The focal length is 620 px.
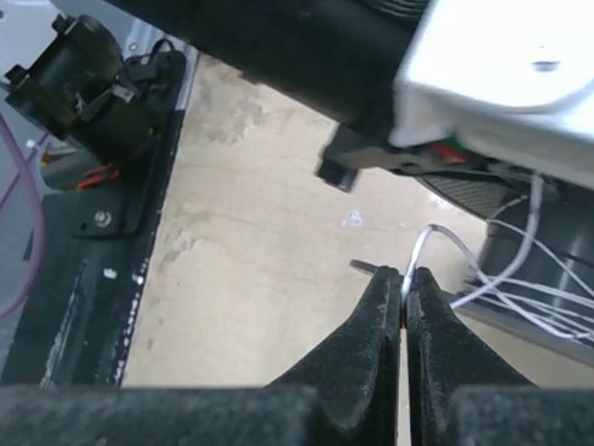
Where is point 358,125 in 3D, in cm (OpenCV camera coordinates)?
(1.9, -3.0, 18.8)

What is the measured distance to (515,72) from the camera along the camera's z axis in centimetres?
9.9

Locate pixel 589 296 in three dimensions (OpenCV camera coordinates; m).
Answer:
(0.125, 0.032, 0.246)

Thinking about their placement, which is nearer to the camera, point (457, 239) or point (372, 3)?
point (372, 3)

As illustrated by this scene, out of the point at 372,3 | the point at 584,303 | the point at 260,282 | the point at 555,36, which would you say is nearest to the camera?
the point at 555,36

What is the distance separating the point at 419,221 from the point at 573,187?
22.4cm

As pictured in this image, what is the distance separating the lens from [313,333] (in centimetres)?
45.7

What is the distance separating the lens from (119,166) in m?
0.590

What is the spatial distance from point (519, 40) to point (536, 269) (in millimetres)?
177

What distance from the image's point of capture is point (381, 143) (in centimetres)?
17.6

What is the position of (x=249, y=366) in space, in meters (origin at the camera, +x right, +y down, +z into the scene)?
(-0.033, 0.105, 0.468)

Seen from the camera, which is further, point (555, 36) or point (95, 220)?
point (95, 220)

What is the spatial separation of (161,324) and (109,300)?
2.25 inches

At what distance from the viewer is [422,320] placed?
10.4 centimetres

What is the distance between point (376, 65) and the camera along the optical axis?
169 millimetres

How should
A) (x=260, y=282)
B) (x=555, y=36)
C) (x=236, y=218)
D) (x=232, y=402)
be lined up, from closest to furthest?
(x=232, y=402) → (x=555, y=36) → (x=260, y=282) → (x=236, y=218)

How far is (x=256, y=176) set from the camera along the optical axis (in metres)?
0.543

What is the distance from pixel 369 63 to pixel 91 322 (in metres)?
0.434

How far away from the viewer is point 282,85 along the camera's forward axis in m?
0.185

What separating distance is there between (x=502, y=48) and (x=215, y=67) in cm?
55.2

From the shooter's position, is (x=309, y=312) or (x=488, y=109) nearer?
(x=488, y=109)

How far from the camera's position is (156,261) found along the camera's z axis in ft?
1.795

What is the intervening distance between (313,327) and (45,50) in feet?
0.913
